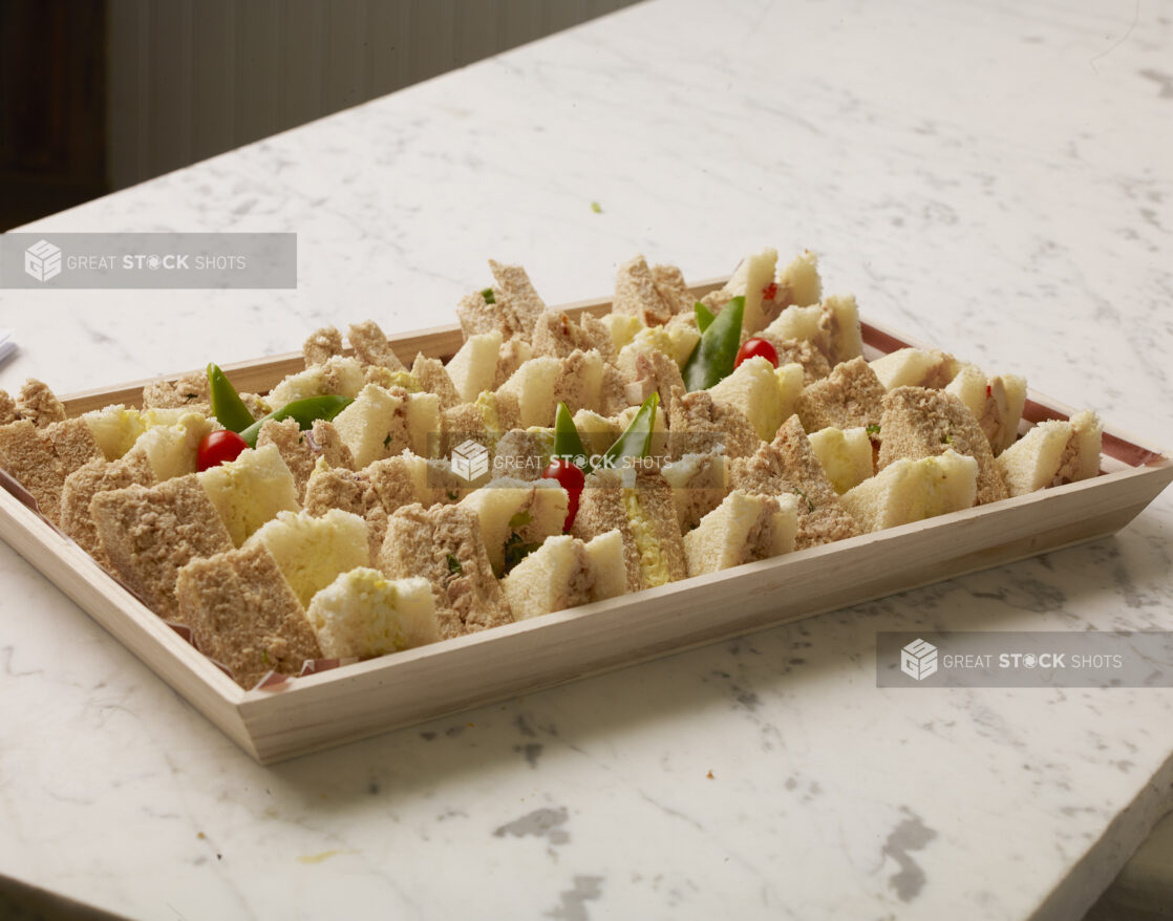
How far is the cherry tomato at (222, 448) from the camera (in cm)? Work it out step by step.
Endpoints: (196, 462), (247, 444)
Physical size ≈ 2.4 cm
Size in the image = √((247 − 196)² + (462 − 444)²) = 54 px
Focal length ≈ 2920 px
Depth = focal length × physical size ÷ size in the image = 2920 × 2.4 ÷ 54 = 129.8 cm
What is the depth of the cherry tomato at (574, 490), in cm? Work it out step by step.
Endpoints: (551, 459), (574, 519)
Physical size ≈ 2.9 cm
Size in the image = √((574 − 551)² + (519 − 459)²) = 64 px
Depth = focal length × physical size ÷ size in the image = 2920 × 2.9 ÷ 64 = 132.3 cm
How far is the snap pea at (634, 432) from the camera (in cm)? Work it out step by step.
Endpoints: (658, 394), (606, 465)
Physical size ≈ 4.0 cm
Size in the image = √((658 − 606)² + (465 − 394)²) = 88 px
Depth = focal length × physical size ÷ size in the image = 2920 × 4.0 ÷ 88 = 132.7 cm
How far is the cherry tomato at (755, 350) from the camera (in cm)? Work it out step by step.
Endpoints: (735, 357), (778, 357)
Physical size ≈ 2.1 cm
Size in the image = 778 − 735 = 43 px
Depth = focal length × physical size ÷ size in the image = 2920 × 2.1 ÷ 43 = 142.6 cm
